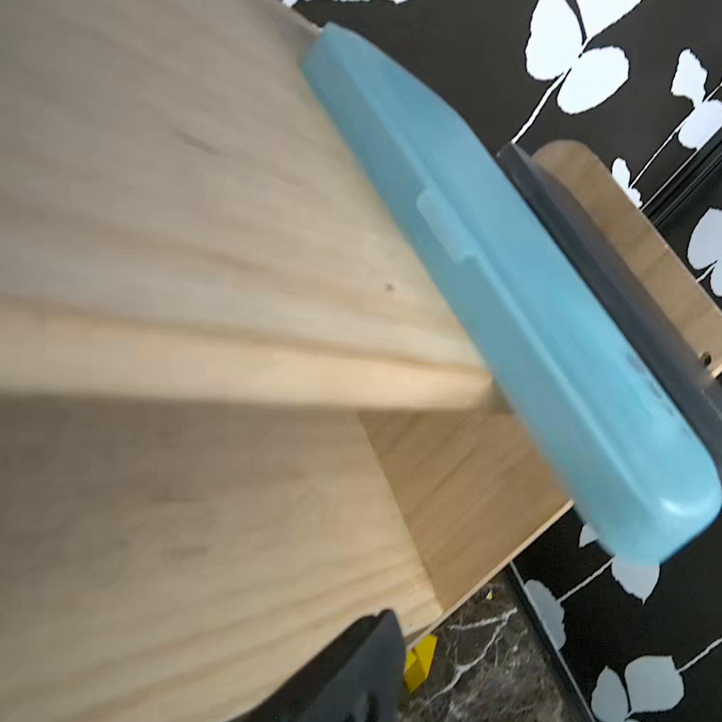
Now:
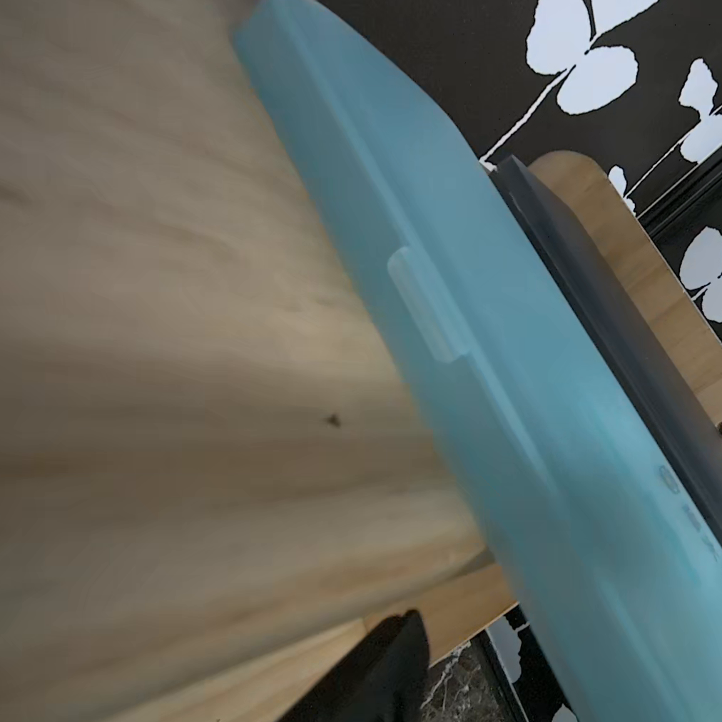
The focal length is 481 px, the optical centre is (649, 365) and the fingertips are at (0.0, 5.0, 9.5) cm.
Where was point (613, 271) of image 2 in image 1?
[606, 236]
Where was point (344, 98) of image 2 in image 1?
[384, 98]
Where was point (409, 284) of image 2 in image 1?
[431, 213]
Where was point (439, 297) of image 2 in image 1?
[455, 223]
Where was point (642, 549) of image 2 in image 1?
[607, 391]
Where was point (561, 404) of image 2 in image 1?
[546, 298]
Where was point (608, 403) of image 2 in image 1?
[587, 308]
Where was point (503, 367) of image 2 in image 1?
[501, 269]
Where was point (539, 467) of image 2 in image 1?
[527, 326]
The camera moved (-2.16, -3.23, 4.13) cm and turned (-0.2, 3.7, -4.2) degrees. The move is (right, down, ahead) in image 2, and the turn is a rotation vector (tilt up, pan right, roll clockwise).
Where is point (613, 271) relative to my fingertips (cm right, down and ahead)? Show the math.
Match in image 1: (606, 236)
Lens distortion: small, but non-square pixels can throw off triangulation
Estimated depth ~ 26.4 cm
Right of the camera ~ -2.0 cm
Down from the camera ~ -4.8 cm
Offset = (right, down, depth) - fingertips = (-2.0, -4.8, 26.4) - (0.0, 5.0, 9.5) = (-2.0, -9.8, 16.9) cm
Would closing now pinch that exact spot? no
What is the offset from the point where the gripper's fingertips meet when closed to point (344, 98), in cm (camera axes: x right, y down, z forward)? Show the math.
Match in image 1: (384, 98)
Lens distortion: small, but non-square pixels can throw off triangulation
Estimated depth ~ 11.9 cm
Right of the camera ~ -7.5 cm
Down from the camera ~ -6.2 cm
Offset = (right, down, depth) - fingertips = (-7.5, -6.2, 11.9) - (0.0, 5.0, 9.5) = (-7.5, -11.2, 2.4) cm
Would closing now pinch that exact spot? no
